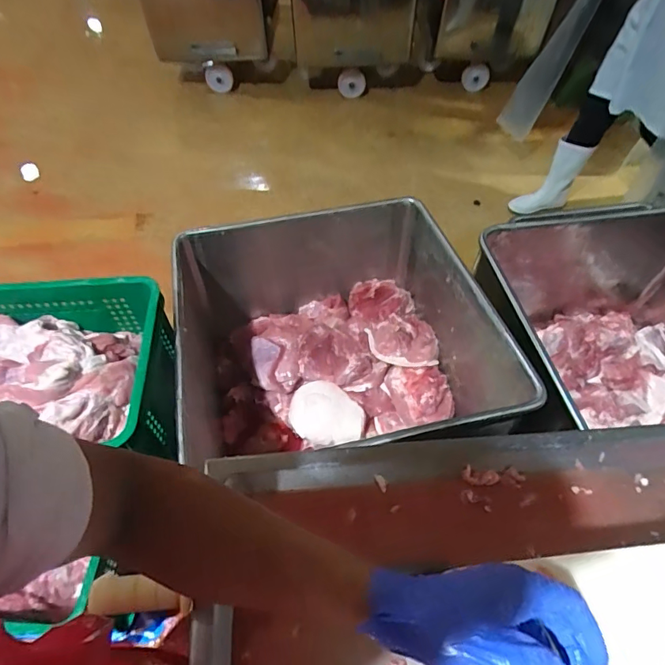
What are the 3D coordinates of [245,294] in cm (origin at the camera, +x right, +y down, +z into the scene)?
(-24.6, -10.7, 129.2)

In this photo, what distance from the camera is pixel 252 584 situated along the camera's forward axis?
0.325 m

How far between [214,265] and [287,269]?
20.3 cm

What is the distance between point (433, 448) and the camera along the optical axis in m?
0.612

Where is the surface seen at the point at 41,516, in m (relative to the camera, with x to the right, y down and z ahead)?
(-0.165, 0.104, 0.258)

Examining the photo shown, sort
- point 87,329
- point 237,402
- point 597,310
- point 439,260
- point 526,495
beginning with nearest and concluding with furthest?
1. point 526,495
2. point 87,329
3. point 439,260
4. point 237,402
5. point 597,310

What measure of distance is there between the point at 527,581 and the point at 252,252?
0.983m

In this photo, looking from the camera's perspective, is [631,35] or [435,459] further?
[631,35]

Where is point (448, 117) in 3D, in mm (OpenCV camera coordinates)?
(656, -1222, 2590)

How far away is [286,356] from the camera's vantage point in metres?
1.237

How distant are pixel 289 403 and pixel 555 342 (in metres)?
0.821

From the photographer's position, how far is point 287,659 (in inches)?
19.33

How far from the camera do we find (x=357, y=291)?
137.6cm

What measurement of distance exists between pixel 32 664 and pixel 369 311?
1.204m

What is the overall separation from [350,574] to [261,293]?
3.489ft

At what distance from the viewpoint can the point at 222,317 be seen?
1.289m

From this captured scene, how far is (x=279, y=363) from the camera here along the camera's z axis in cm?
122.0

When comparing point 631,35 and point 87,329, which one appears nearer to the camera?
point 87,329

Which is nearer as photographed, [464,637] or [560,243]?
[464,637]

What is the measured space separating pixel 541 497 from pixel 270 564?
1.388 ft

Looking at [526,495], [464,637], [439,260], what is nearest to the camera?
[464,637]

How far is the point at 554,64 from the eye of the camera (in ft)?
6.702

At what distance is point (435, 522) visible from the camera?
23.03 inches
